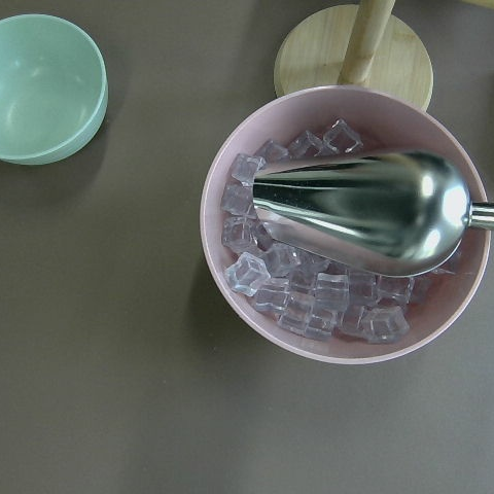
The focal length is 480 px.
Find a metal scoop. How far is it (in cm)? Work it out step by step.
Pixel: (390, 213)
Edges: (415, 152), (424, 272)
Size in pixels = √((424 − 415)² + (272 − 152)²) = 120 px
True size ≈ 8.1 cm
Depth = focal length × true size / size in pixels = 480 × 8.1 / 120 = 32.4 cm
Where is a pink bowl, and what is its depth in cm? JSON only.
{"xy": [394, 124], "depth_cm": 36.4}
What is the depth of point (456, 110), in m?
0.45
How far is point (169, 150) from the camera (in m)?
0.44
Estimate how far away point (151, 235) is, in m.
0.42
